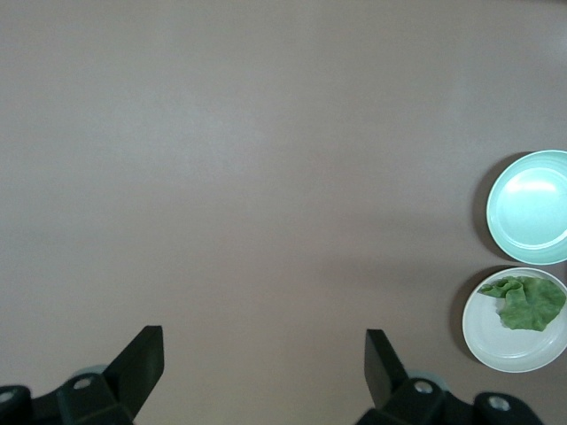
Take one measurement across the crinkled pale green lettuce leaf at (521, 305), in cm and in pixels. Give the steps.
True size ≈ 9.9 cm
Opposite edges: (520, 328), (524, 276)
Size in pixels = √((524 - 520)² + (328 - 276)²) = 52 px
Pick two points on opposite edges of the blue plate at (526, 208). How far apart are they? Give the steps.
True size ≈ 18.8 cm
Opposite edges: (526, 155), (526, 262)
Size in pixels = 262 - 155 = 107 px
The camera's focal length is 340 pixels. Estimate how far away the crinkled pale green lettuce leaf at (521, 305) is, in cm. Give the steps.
Distance = focal length · true size / size in pixels = 340 · 9.9 / 52 = 64.7 cm
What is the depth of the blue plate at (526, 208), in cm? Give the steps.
Distance = focal length · true size / size in pixels = 340 · 18.8 / 107 = 59.7 cm
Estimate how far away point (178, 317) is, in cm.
66.3
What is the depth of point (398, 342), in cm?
65.2
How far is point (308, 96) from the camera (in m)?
0.602
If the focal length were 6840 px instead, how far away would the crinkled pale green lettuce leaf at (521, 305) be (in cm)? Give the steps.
Distance = focal length · true size / size in pixels = 6840 · 9.9 / 52 = 1302.2 cm
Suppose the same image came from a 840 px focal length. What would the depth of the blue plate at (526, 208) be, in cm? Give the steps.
Distance = focal length · true size / size in pixels = 840 · 18.8 / 107 = 147.6 cm
